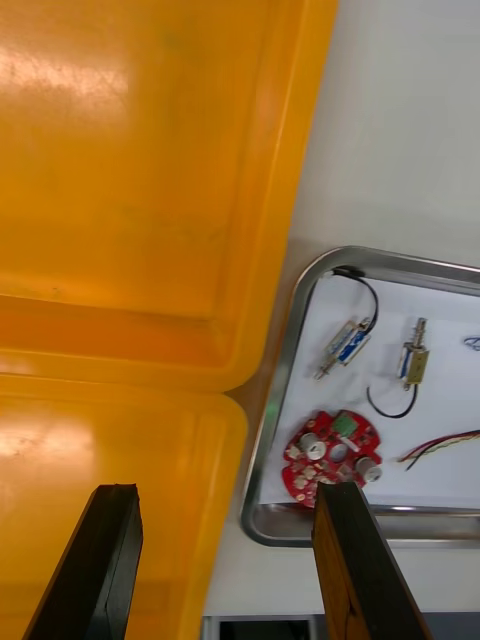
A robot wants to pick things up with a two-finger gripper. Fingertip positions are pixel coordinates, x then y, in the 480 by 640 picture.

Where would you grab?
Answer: [[392, 351], [431, 355]]

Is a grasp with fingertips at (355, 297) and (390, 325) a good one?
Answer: No

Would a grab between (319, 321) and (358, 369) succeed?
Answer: Yes

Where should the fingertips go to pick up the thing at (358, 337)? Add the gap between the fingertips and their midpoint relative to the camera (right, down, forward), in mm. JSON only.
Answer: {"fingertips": [[323, 332], [356, 360]], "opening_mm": 40, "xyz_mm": [84, 28, 301]}

